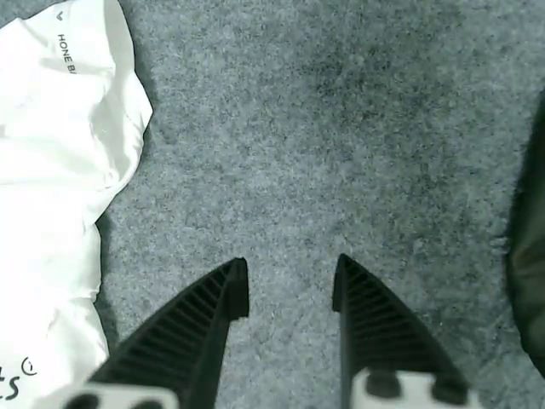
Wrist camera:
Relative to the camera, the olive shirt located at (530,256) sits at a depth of 217 millimetres.
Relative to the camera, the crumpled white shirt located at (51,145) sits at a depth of 196 millimetres.
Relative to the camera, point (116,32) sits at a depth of 198 millimetres.
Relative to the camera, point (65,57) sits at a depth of 188 millimetres.
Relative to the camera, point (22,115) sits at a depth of 197 millimetres.
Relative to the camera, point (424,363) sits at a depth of 78 millimetres.
